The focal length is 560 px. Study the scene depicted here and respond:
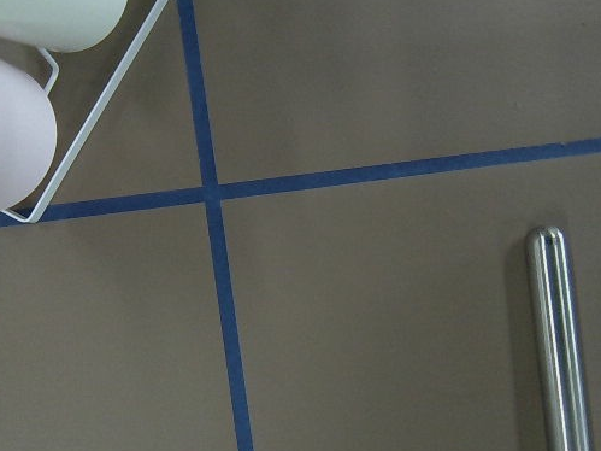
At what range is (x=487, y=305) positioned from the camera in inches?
14.69

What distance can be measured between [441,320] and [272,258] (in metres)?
0.118

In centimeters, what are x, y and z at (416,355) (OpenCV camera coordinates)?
(7.6, 8.5, 36.8)

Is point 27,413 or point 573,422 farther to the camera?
point 573,422

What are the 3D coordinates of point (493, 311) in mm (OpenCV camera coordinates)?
(127, 57, 373)

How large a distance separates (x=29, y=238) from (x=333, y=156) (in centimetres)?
19.9

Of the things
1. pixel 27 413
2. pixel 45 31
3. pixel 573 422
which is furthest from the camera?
pixel 573 422

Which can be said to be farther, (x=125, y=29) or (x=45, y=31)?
(x=125, y=29)

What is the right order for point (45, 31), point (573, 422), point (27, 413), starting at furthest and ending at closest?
1. point (573, 422)
2. point (27, 413)
3. point (45, 31)

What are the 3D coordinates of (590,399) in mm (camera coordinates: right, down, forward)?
(193, 116, 376)

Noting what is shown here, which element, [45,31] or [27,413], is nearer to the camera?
[45,31]

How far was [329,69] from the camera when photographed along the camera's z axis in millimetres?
367

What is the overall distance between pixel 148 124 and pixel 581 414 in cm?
33.6

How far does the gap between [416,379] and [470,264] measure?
83mm

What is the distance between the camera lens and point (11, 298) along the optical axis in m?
0.342

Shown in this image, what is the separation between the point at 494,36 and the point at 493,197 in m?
0.105

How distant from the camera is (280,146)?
14.26 inches

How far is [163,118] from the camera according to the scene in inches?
13.97

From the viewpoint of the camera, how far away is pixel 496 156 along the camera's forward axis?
0.376 meters

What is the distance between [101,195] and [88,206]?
1.1 centimetres

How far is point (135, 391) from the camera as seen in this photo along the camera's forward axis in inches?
13.71

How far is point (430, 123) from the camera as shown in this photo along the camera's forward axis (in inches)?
14.67

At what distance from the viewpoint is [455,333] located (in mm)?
371
